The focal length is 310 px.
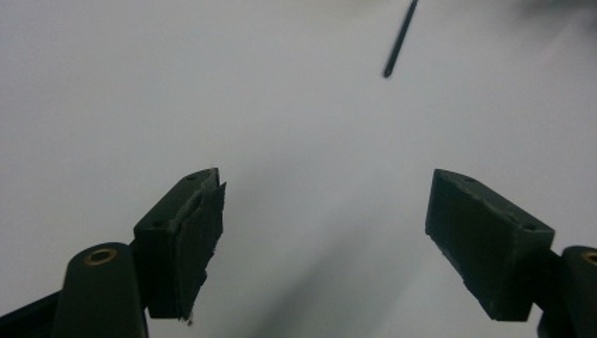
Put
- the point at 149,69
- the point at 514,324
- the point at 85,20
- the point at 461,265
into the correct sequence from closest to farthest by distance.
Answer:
the point at 461,265
the point at 514,324
the point at 149,69
the point at 85,20

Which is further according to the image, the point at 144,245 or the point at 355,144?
the point at 355,144

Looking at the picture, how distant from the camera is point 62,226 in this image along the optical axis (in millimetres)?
159

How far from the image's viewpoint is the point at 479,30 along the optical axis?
286 mm

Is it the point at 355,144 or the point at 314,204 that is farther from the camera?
the point at 355,144

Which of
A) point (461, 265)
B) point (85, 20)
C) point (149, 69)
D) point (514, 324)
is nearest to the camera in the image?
point (461, 265)

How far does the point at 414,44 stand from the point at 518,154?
12.5 centimetres

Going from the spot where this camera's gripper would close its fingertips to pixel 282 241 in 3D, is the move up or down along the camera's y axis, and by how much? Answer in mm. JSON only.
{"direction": "down", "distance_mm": 31}

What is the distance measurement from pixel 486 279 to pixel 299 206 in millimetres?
111

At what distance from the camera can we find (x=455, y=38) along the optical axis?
27.6 centimetres

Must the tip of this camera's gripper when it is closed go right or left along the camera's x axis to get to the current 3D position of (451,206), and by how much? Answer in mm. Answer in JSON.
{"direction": "right", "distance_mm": 36}

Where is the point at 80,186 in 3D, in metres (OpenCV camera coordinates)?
(-0.124, 0.010, 0.172)

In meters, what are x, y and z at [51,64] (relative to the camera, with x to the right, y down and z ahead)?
(-0.181, -0.077, 0.222)

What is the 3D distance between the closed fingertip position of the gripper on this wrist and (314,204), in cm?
6.5

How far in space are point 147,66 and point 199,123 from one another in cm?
7.1

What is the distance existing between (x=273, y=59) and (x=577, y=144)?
0.232 m

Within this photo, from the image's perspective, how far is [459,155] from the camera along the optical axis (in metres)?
0.204

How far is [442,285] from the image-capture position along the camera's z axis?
15.8 cm

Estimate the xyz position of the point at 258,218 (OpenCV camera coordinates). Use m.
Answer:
(-0.022, 0.028, 0.170)

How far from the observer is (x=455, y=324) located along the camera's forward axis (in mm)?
148

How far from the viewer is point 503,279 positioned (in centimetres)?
7.1

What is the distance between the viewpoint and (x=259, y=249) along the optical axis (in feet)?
0.526

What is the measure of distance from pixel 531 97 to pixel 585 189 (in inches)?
3.24

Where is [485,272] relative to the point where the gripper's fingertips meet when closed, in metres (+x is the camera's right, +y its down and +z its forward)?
(0.037, 0.018, -0.038)

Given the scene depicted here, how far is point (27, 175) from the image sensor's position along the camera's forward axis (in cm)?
17.3

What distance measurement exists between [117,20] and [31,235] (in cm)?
18.8

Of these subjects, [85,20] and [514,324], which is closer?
[514,324]
